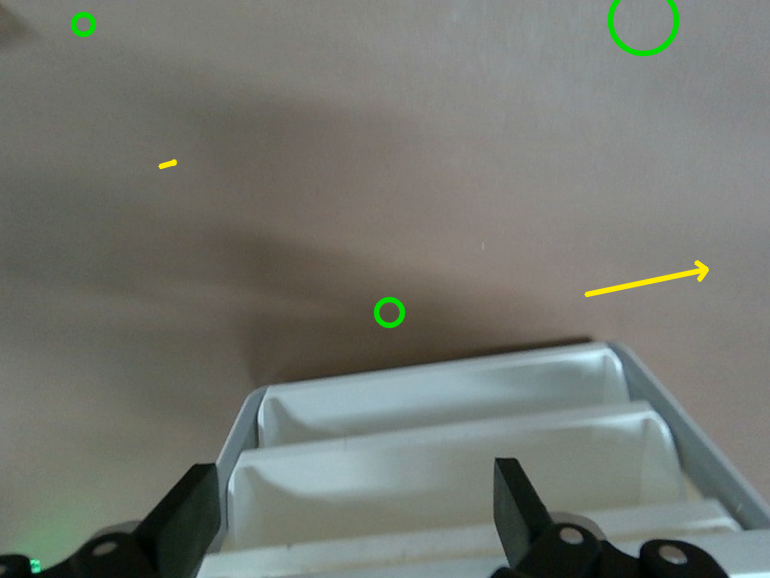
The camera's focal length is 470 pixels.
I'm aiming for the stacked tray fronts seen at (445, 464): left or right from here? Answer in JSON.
{"result": "right"}

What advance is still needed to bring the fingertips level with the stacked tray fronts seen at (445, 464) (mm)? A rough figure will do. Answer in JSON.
{"result_mm": 113}

